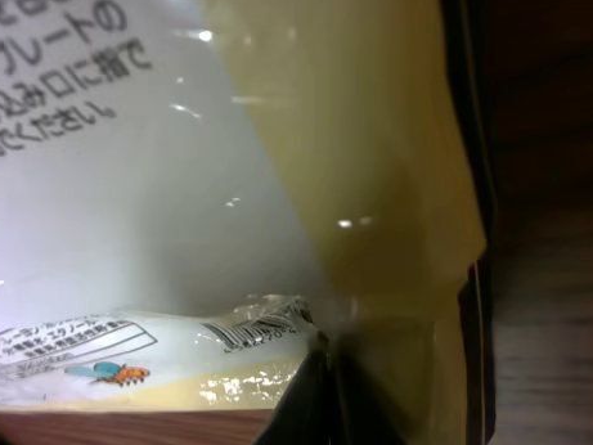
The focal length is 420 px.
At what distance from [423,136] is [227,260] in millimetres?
45

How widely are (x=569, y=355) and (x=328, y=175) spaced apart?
0.182 ft

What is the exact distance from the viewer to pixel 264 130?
65mm

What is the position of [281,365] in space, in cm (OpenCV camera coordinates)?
(-0.3, 3.4, 10.0)

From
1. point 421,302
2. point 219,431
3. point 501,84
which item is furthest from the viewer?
point 219,431

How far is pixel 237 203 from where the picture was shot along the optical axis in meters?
0.075

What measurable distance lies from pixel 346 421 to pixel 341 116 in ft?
0.151

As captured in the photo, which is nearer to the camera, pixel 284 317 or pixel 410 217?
pixel 410 217

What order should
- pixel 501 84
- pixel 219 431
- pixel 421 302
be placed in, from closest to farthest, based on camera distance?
pixel 501 84 < pixel 421 302 < pixel 219 431

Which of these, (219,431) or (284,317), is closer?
(284,317)

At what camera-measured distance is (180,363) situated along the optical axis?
0.115 m

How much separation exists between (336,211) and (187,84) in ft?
0.100

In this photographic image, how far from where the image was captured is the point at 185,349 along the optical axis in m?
0.110

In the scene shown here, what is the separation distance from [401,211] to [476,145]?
1.5 centimetres

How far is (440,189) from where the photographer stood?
0.063 meters

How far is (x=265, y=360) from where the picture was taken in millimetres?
101

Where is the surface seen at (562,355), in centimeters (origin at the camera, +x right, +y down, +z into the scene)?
(4.9, 2.5, 7.3)

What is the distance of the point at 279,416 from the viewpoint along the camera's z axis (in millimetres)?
66

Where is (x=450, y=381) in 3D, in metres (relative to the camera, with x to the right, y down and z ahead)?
(0.032, 0.033, 0.084)

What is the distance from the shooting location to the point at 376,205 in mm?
67

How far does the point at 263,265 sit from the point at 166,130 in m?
0.030

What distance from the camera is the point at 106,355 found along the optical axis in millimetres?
122

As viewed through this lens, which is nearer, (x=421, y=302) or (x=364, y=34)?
(x=364, y=34)
